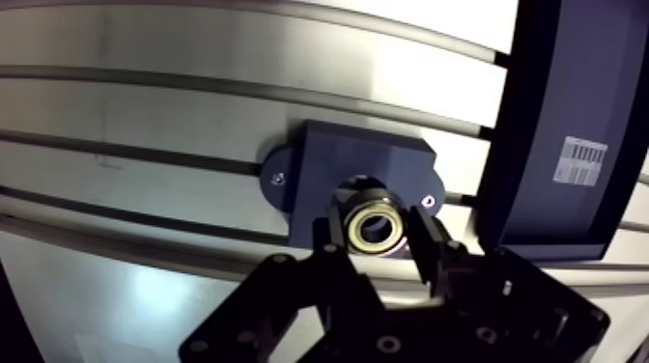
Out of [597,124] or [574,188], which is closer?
[597,124]

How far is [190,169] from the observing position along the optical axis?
0.748ft

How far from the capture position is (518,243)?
0.232 m

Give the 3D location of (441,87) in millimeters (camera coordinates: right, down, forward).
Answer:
(79, -59, 208)

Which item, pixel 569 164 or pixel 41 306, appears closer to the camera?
pixel 569 164

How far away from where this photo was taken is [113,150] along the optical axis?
0.224m

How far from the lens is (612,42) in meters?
0.184

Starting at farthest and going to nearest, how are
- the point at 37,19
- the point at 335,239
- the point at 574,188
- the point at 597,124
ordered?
the point at 574,188, the point at 597,124, the point at 37,19, the point at 335,239

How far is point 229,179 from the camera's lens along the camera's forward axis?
231 millimetres

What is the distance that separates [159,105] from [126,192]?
6.9cm

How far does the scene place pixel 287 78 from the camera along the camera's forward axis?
0.204 m

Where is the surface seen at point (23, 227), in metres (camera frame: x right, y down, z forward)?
(-0.238, 0.035, 0.238)

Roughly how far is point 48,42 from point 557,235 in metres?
0.402

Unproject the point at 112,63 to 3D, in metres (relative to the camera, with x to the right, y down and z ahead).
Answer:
(-0.121, -0.075, 0.195)

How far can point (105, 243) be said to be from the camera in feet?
0.815

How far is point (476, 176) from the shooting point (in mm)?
234

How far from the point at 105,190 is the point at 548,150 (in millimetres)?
311

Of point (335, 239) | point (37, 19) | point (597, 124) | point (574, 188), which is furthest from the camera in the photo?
point (574, 188)

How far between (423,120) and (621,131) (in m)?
0.174

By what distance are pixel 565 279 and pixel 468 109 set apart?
0.215 metres

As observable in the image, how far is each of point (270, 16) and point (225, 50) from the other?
1.26 inches

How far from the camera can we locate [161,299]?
26.0 cm

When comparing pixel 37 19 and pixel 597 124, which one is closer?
pixel 37 19
